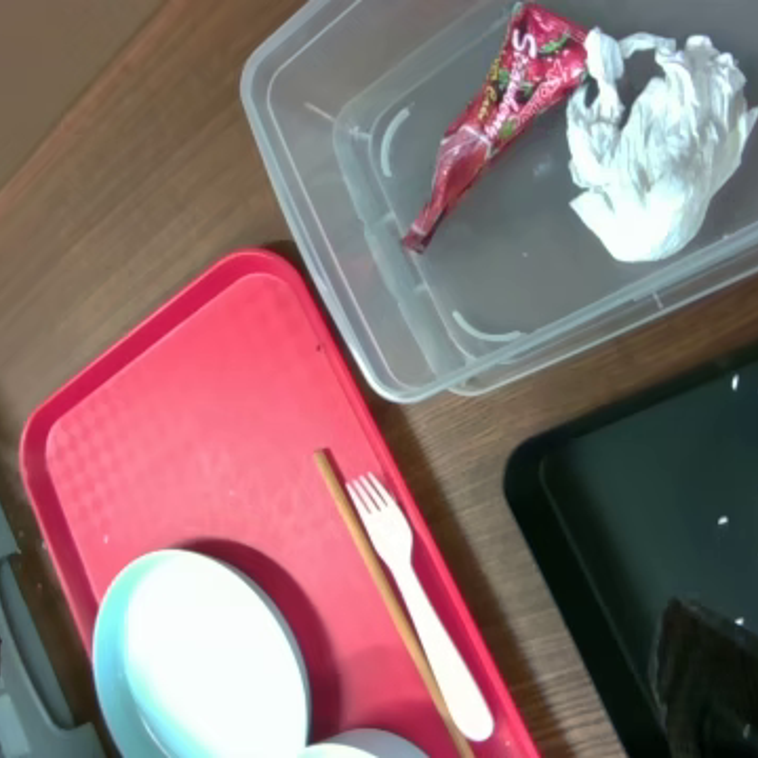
> Is the white napkin or the red tray the nearer one?
Options: the white napkin | the red tray
the white napkin
> Which one is farther, camera-wise: the red wrapper or the large round white plate seen at x=196, y=662?
Options: the large round white plate | the red wrapper
the large round white plate
> Roughly how long would you say the white napkin is?
Options: 4.0 inches | 2.5 inches
4.0 inches
